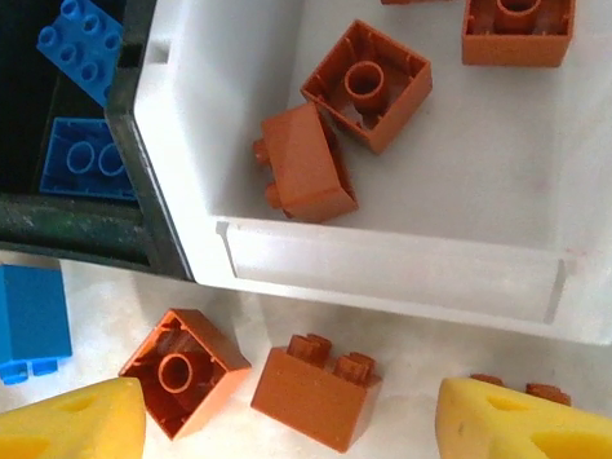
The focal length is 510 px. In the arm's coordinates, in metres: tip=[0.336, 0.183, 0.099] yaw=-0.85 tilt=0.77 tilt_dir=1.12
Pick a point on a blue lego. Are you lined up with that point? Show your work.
Blue lego: at (9, 323)
Spot straight below the gripper: (360, 381)
Error right in the picture ≈ -0.133 m
Error up in the picture ≈ 0.017 m
Picture right, in the arm's axes = (cos(yaw), sin(yaw)) = (cos(-0.85), sin(-0.85)) = (0.660, -0.751)
Picture up, in the arm's axes = (-sin(yaw), cos(yaw)) = (0.751, 0.660)
Move = error right × picture right + error up × picture up = -0.133 × (0.660, -0.751) + 0.017 × (0.751, 0.660) = (-0.075, 0.111) m
New position = tip + move = (0.336, 0.183) + (-0.075, 0.111) = (0.261, 0.294) m
Length of the move = √((-0.075)² + 0.111²) = 0.134 m
Lined up (within 0.02 m)? 0.134 ≥ 0.02, so no
